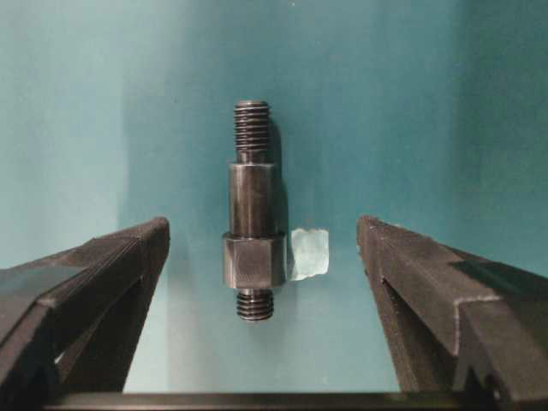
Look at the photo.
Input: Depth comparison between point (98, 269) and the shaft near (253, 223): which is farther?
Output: shaft near (253, 223)
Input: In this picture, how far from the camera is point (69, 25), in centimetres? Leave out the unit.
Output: 16.5
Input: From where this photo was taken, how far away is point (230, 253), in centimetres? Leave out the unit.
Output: 16.3
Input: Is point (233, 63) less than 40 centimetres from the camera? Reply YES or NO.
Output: YES
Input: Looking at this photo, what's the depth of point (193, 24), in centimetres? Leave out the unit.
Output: 16.5
